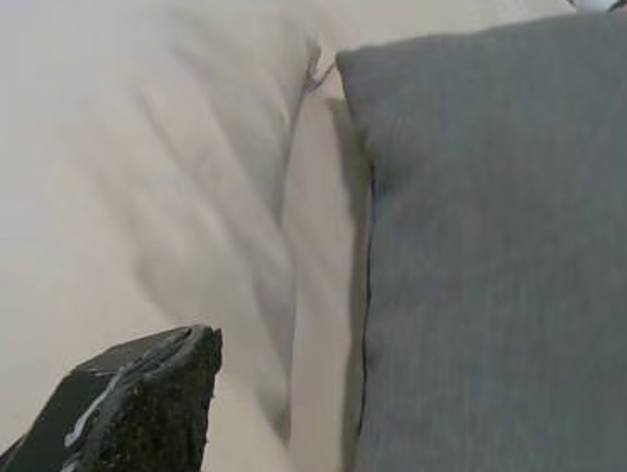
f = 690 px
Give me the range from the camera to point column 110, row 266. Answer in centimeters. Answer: 25.0 centimeters
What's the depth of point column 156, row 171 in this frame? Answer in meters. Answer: 0.292 meters
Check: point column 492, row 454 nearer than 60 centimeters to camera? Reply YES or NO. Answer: YES
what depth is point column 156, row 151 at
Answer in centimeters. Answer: 30.0 centimeters
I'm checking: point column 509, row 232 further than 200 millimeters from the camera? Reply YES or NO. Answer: YES
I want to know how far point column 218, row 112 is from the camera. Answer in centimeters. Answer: 34.8 centimeters
